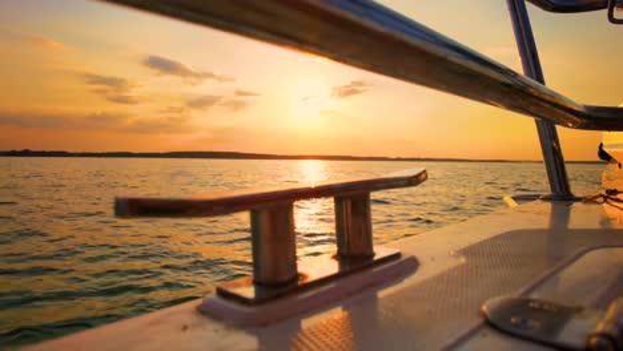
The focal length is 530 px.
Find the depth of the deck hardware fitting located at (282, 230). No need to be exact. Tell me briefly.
Maybe 31 cm.
